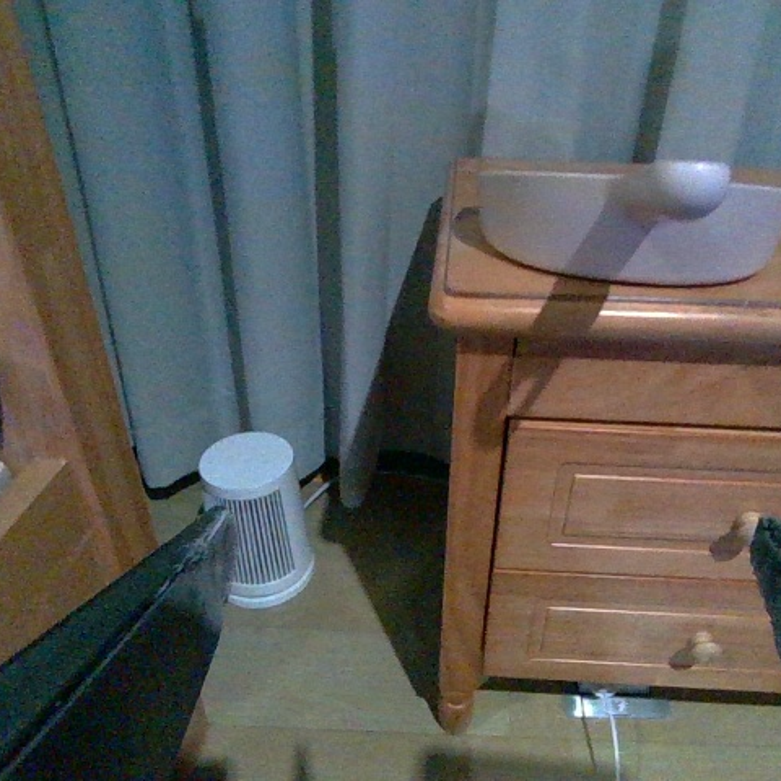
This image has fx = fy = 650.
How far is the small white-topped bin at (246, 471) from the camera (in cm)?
81.2
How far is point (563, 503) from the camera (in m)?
0.49
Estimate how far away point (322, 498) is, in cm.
97.8
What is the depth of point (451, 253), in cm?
46.6
